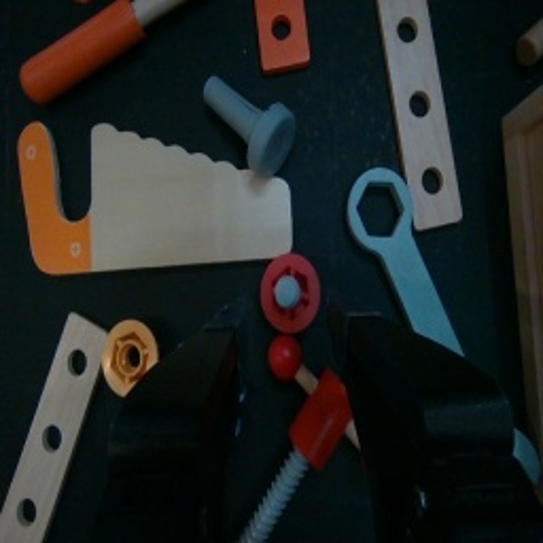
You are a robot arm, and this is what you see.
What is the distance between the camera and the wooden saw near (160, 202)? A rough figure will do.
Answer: 20 cm
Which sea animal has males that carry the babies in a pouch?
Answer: The seahorse
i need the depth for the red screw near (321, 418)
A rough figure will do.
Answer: 17 cm
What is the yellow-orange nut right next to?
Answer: A wooden strip with holes
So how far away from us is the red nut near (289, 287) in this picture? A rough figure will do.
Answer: 16 cm
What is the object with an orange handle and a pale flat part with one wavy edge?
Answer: A toy saw
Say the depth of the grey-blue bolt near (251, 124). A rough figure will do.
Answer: 18 cm
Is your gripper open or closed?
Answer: Your gripper is open.
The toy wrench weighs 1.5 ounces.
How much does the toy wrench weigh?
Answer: The toy wrench weighs 1.5 ounces.
